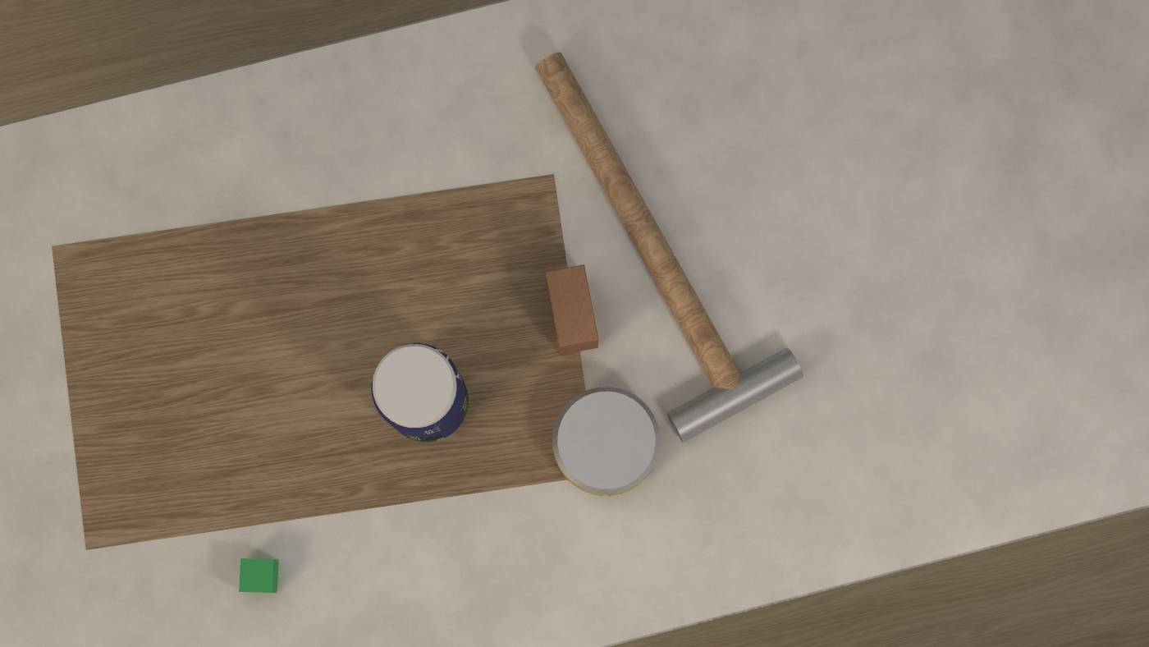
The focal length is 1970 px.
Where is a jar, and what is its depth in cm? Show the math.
Location: (420, 392)
Endpoints: (390, 423), (452, 361)
Apparent span = sqrt((452 - 390)^2 + (423 - 361)^2) = 88 px
Actual span ≈ 6.5 cm
Distance from the camera = focal length * actual span / apparent span = 1970 * 6.5 / 88 = 145.5 cm
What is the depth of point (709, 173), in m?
1.61
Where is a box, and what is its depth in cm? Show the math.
Location: (572, 309)
Endpoints: (564, 268), (580, 351)
Apparent span = sqrt((580 - 564)^2 + (351 - 268)^2) = 85 px
Actual span ≈ 6.6 cm
Distance from the camera = focal length * actual span / apparent span = 1970 * 6.6 / 85 = 153.0 cm
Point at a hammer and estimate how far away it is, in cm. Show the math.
Location: (666, 271)
Endpoints: (550, 56), (743, 409)
Apparent span = sqrt((743 - 550)^2 + (409 - 56)^2) = 402 px
Actual span ≈ 32.5 cm
Distance from the camera = focal length * actual span / apparent span = 1970 * 32.5 / 402 = 159.3 cm
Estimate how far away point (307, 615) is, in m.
1.56
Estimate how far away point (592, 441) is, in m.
1.55
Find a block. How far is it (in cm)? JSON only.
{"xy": [258, 575], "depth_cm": 154.3}
